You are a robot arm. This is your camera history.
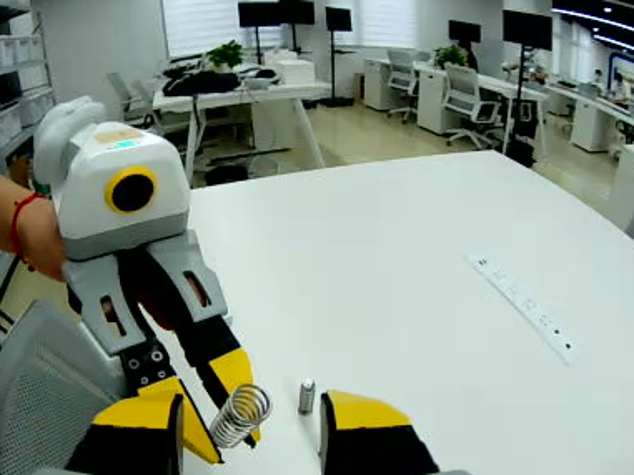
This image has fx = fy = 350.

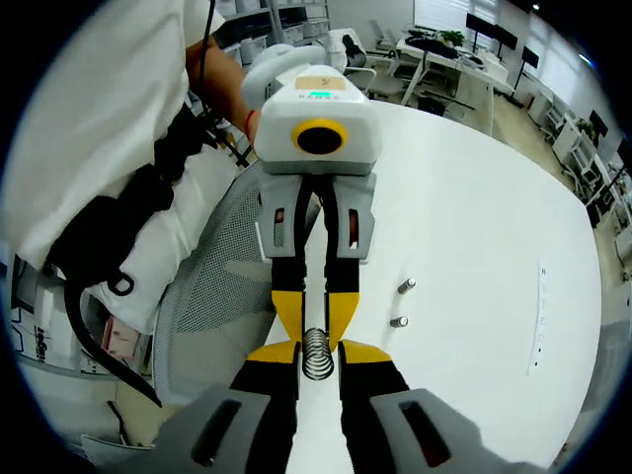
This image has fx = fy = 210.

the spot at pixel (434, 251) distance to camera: 36 centimeters.
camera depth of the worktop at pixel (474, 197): 40 centimeters.
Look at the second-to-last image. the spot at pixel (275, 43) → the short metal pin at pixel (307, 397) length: 484 centimeters.
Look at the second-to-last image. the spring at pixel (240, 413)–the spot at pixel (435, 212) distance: 72 centimeters.
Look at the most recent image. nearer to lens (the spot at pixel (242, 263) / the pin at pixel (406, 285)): The pin at pixel (406, 285).
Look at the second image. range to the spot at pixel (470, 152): 46 centimeters.
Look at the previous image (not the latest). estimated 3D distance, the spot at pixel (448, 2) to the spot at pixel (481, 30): 85 centimeters.
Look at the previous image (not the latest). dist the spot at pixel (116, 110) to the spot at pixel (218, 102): 219 centimeters.
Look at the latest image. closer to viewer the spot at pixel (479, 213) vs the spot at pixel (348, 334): The spot at pixel (348, 334).
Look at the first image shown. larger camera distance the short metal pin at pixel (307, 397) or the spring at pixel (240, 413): The short metal pin.
